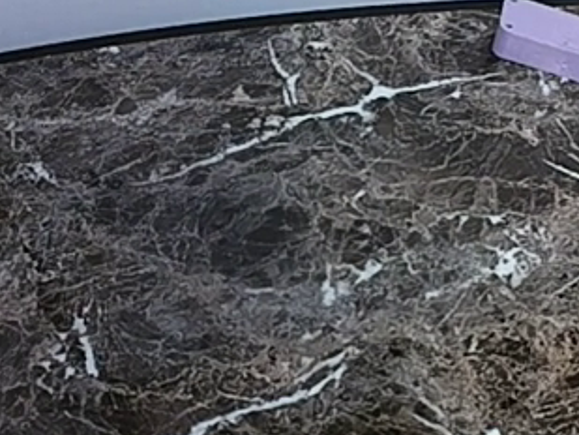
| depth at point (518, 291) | 38.5 centimetres |
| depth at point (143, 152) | 43.7 centimetres |
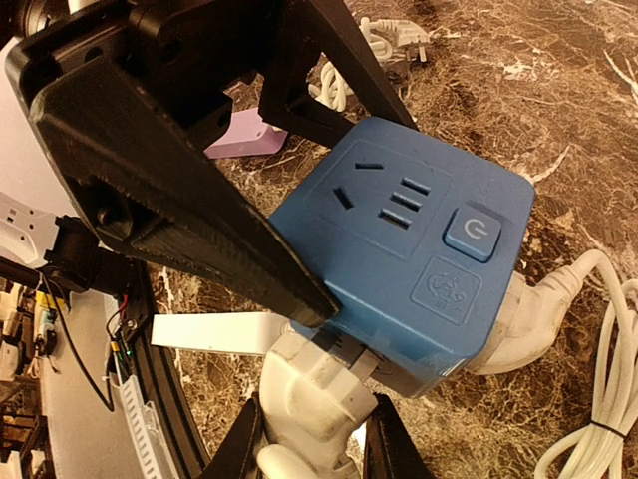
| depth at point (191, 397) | 31.6 centimetres |
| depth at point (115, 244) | 9.7 centimetres |
